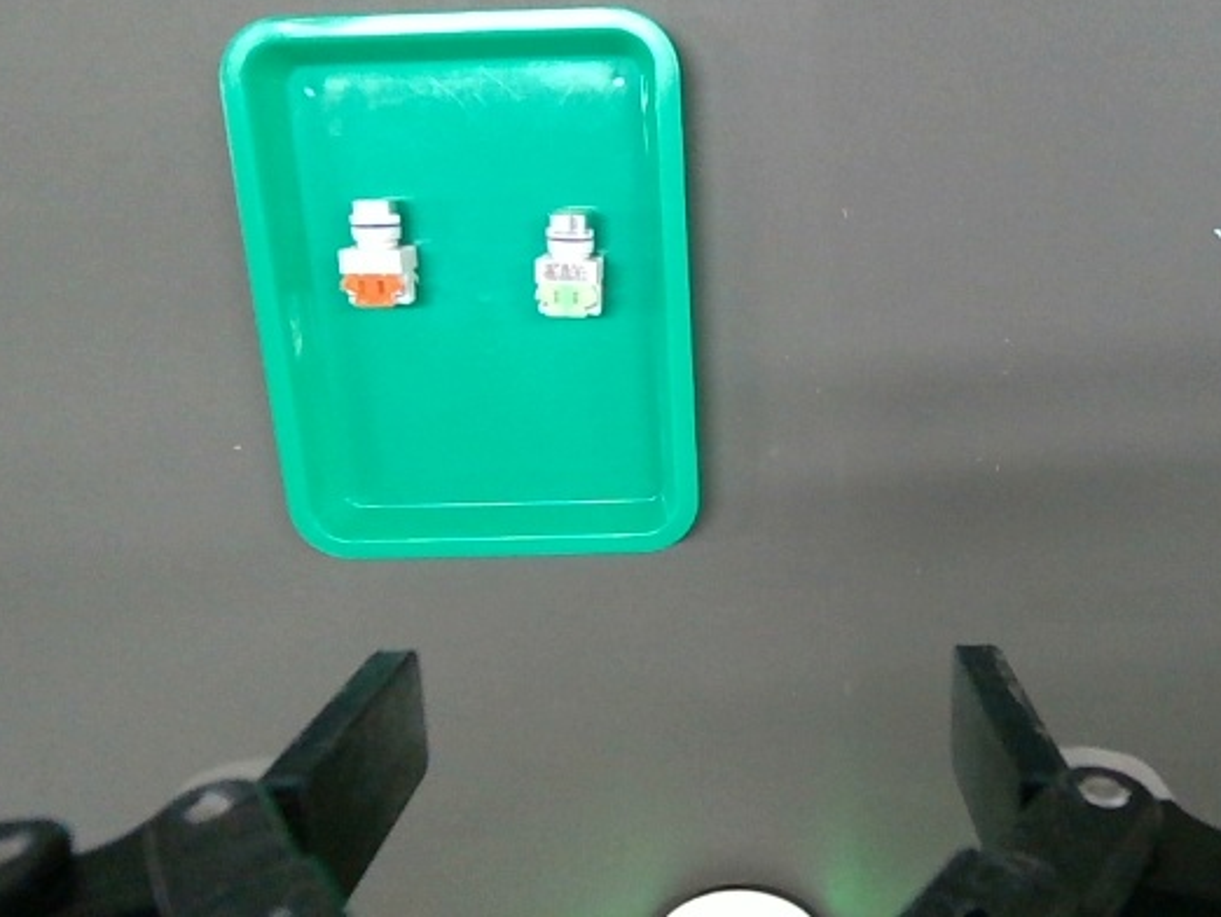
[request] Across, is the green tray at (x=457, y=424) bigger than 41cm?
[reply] Nope.
